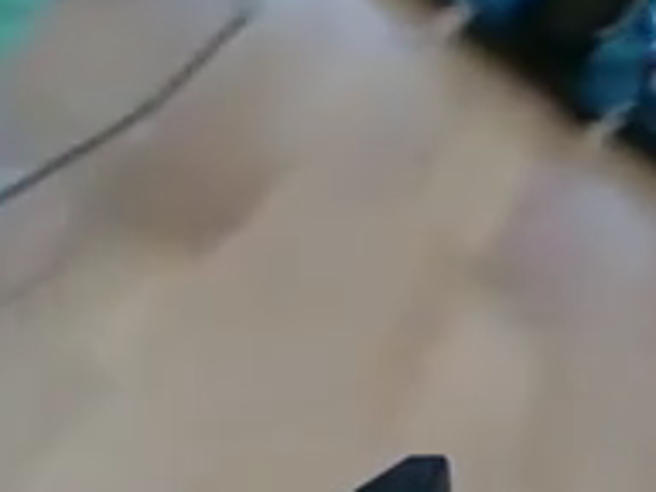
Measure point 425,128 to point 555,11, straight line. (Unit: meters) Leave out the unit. 0.136
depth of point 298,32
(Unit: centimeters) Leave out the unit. 56.4
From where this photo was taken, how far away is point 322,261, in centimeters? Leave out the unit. 45.6
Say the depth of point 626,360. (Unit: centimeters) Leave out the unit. 50.9
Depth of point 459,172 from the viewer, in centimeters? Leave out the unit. 55.0
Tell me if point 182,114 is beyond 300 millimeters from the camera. yes
